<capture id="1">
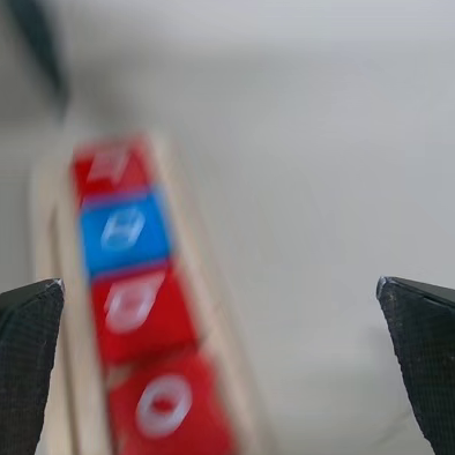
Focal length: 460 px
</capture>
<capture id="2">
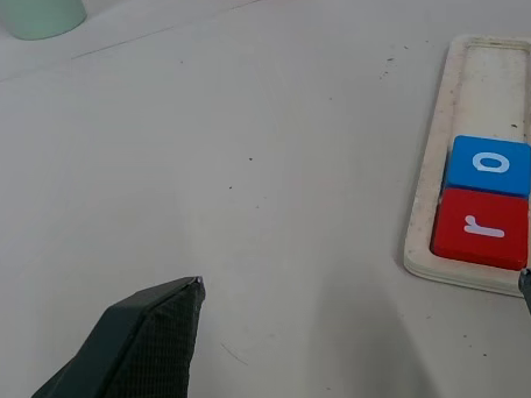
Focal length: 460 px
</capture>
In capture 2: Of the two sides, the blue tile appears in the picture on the right.
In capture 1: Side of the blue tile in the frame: left.
